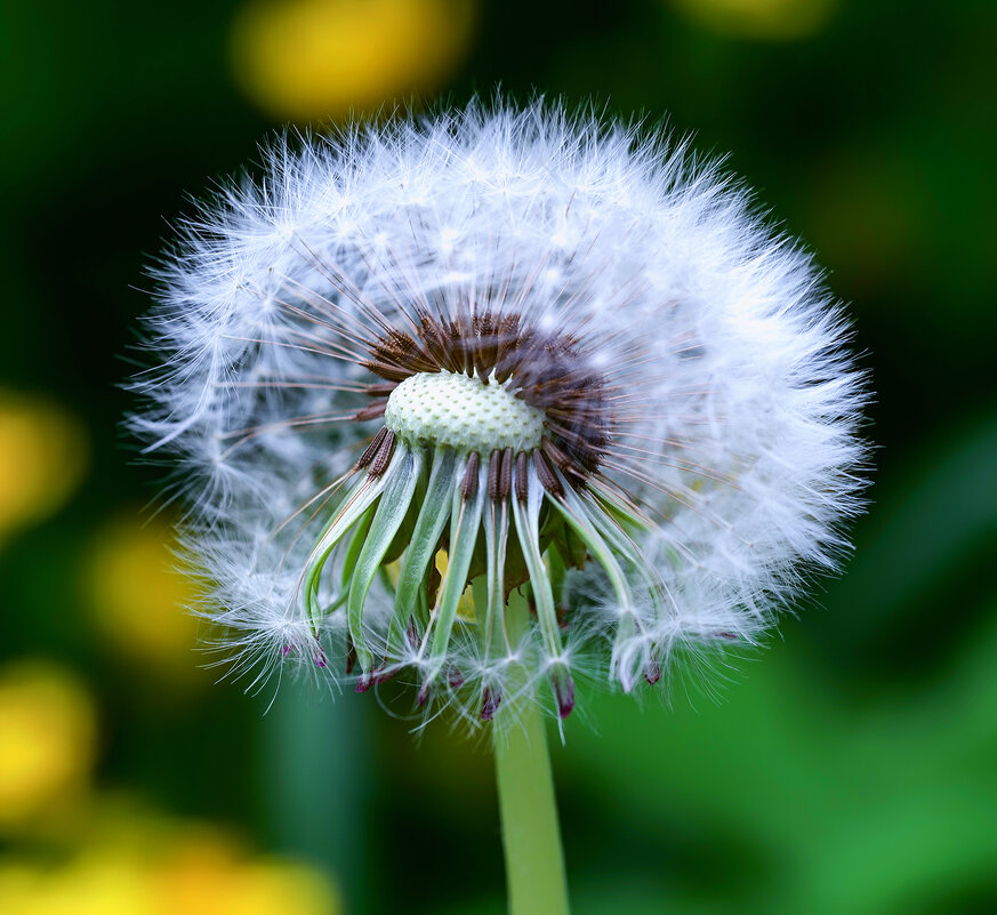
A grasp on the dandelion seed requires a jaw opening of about 47 mm.
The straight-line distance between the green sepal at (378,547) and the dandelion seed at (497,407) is 11 mm.
